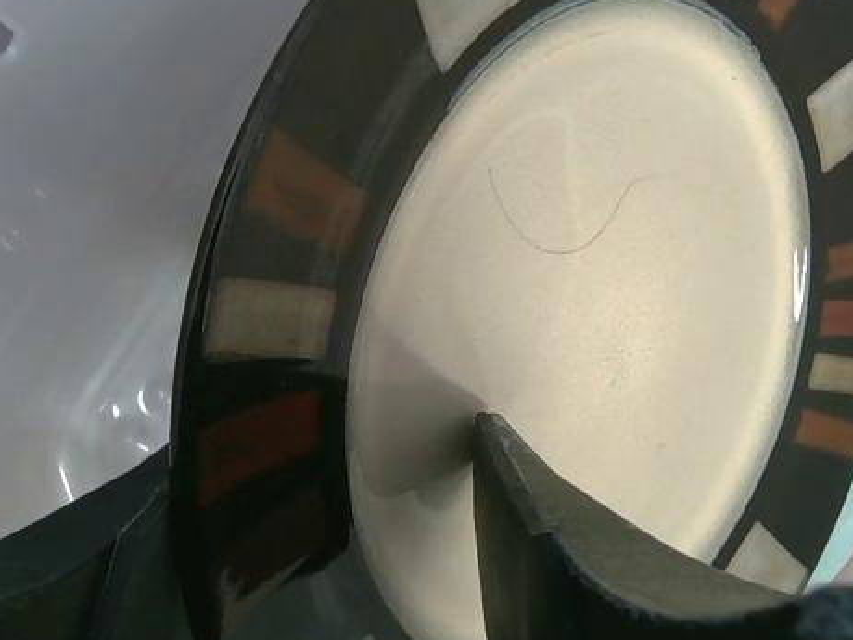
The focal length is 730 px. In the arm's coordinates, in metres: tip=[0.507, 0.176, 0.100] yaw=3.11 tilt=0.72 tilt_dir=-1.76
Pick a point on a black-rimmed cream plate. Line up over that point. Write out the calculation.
Black-rimmed cream plate: at (566, 177)
Spot straight below the gripper: (356, 427)
Error right in the picture ~ 0.039 m
Error up in the picture ~ 0.051 m
Picture right, in the arm's axes = (cos(yaw), sin(yaw)) = (cos(3.11), sin(3.11)) = (-1.000, 0.032)
Picture up, in the arm's axes = (-sin(yaw), cos(yaw)) = (-0.032, -1.000)
Move = error right * picture right + error up * picture up = 0.039 * (-1.000, 0.032) + 0.051 * (-0.032, -1.000) = (-0.041, -0.050) m
New position = tip + move = (0.507, 0.176) + (-0.041, -0.050) = (0.466, 0.126) m
Length of the move = sqrt((-0.041)**2 + (-0.050)**2) = 0.065 m
Lined up before moving (within 0.02 m)? 0.065 >= 0.02, so no
